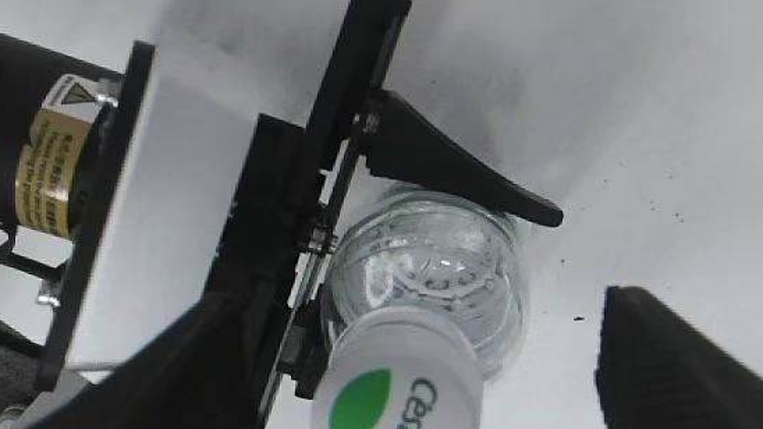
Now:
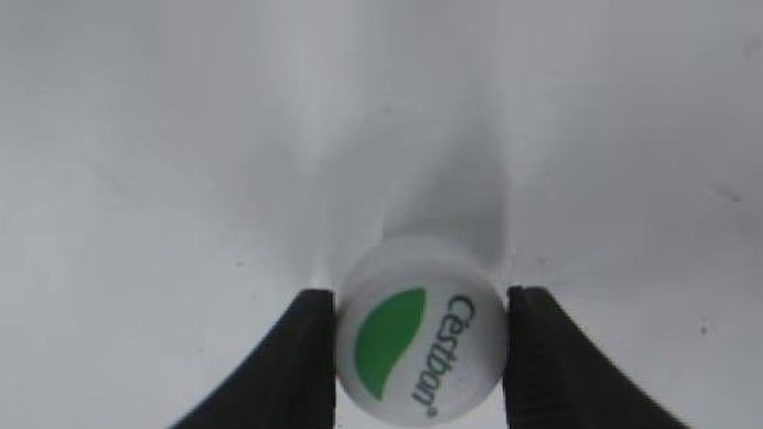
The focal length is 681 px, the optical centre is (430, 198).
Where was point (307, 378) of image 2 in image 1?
on the gripper
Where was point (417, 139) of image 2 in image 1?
out of view
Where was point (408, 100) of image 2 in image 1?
out of view
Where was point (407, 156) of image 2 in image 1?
out of view
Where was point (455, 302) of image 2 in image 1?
moved
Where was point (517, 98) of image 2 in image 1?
out of view
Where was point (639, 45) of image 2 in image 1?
out of view
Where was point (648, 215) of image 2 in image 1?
out of view
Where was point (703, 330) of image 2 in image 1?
out of view
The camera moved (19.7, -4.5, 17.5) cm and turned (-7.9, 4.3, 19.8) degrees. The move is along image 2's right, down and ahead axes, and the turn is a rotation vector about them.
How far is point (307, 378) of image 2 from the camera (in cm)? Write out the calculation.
Same point in image 1: it moves with the camera, so can't triangulate
Depth by eye ≈ 9.3 cm
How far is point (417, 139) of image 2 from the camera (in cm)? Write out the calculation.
Same point in image 1: out of view, so can't triangulate
Depth by eye ≈ 11.5 cm
